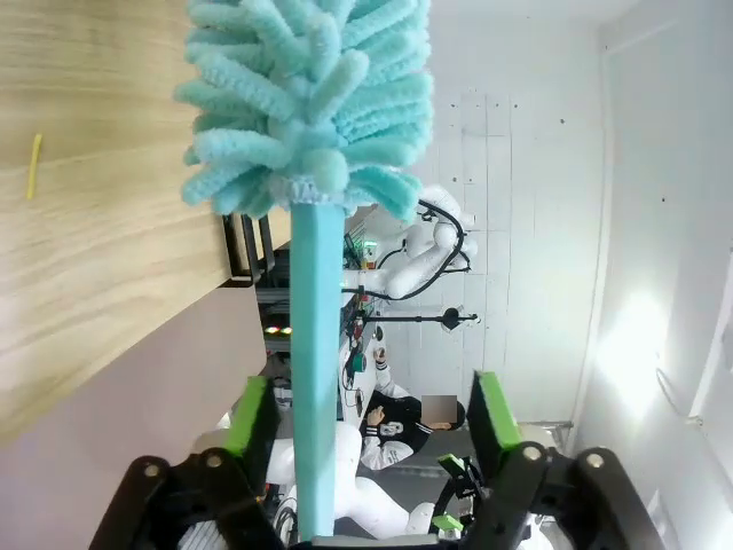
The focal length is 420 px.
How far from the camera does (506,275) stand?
325.3cm

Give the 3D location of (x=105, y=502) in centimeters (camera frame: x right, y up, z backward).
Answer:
(-38.5, -32.4, -46.3)

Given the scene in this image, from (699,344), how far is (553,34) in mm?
2345

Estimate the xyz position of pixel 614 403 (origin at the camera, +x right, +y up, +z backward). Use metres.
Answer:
(1.868, -0.927, -2.682)

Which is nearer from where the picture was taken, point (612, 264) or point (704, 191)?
point (704, 191)

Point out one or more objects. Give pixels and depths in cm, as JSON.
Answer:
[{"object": "duster", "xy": [310, 93], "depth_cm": 10.6}]

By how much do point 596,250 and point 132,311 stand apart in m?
3.43

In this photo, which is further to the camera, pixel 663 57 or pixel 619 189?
pixel 619 189

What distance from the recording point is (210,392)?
77.6 cm

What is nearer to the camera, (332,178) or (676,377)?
(332,178)

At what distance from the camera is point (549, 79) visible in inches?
104.25

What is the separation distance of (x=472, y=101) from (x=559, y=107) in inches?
26.36

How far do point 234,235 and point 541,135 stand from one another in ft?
10.22

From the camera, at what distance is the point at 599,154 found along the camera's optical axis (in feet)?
8.97

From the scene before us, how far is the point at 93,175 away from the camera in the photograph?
0.14 m

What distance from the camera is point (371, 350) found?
262.7 cm

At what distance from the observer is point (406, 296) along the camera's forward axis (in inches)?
73.49

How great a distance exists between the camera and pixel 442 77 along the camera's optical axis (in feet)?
9.34
